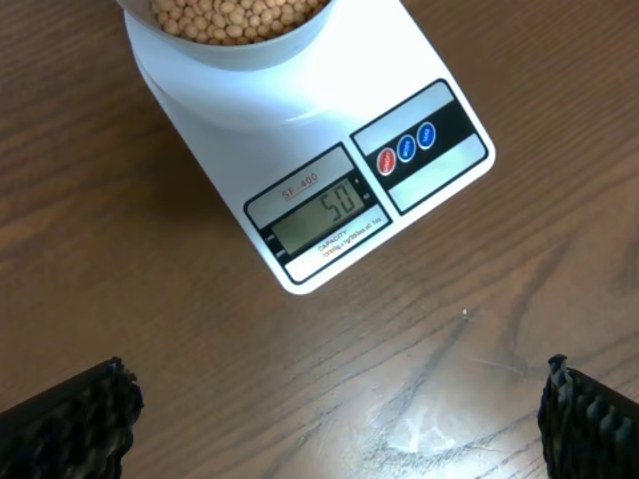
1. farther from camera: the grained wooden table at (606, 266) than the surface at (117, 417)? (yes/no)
yes
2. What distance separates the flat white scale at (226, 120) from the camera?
around 9.2 in
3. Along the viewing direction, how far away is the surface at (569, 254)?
around 10.5 in
